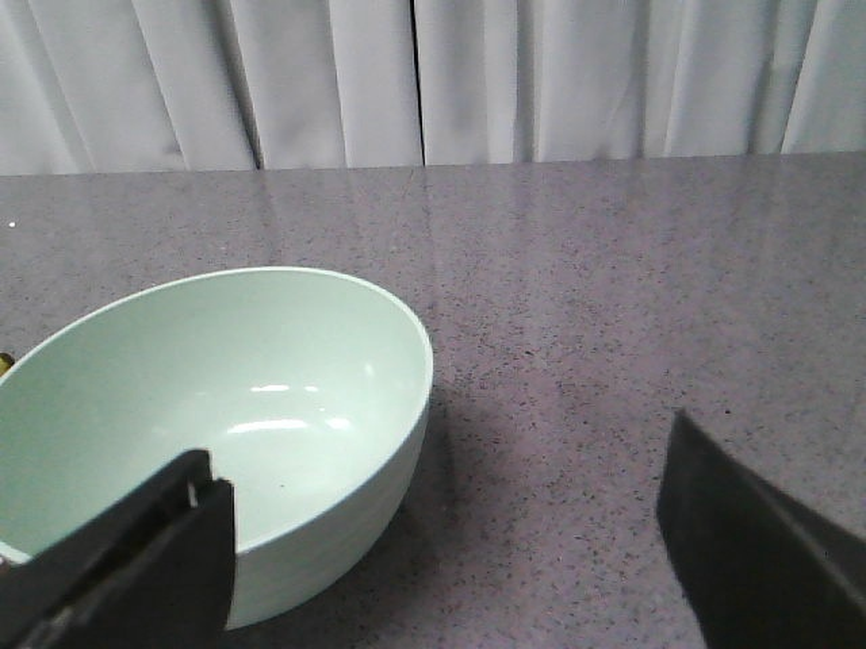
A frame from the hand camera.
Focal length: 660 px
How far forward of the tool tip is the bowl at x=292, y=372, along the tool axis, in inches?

Looks like 10.0 inches.

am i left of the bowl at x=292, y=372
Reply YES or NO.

NO

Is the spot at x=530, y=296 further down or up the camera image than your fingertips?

The spot at x=530, y=296 is further up in the camera image.

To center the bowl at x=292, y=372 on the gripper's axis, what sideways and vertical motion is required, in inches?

It's 3.3 inches left and 4.0 inches down.

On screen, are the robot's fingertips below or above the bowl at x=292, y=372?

The robot's fingertips appear below the bowl at x=292, y=372 in the photo.

